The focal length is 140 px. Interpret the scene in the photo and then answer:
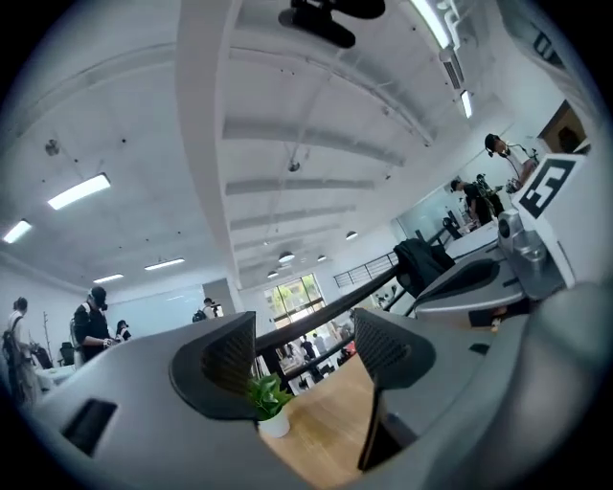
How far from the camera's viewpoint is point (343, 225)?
8498mm

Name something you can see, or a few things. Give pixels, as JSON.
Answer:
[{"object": "potted plant", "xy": [269, 401]}]

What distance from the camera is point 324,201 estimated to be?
18.247ft

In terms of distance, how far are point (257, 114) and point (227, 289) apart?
5430mm

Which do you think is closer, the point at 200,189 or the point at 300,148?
the point at 200,189

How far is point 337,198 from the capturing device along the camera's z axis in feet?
18.801

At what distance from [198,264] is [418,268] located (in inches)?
240.33

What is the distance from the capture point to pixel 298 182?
3997 mm

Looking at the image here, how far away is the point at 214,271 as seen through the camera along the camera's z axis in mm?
4845

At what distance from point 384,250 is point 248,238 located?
631.4cm

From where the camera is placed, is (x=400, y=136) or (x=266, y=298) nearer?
(x=400, y=136)

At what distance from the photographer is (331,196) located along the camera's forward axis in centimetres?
540.6

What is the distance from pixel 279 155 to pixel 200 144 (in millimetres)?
2538

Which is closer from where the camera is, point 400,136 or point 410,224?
point 400,136

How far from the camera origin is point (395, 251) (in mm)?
1198

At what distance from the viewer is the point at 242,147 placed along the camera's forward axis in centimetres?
233.5

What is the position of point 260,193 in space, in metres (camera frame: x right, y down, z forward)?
(-1.252, -1.342, 3.755)

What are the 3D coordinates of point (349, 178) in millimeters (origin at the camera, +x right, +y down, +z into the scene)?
(1509, -2258, 4729)
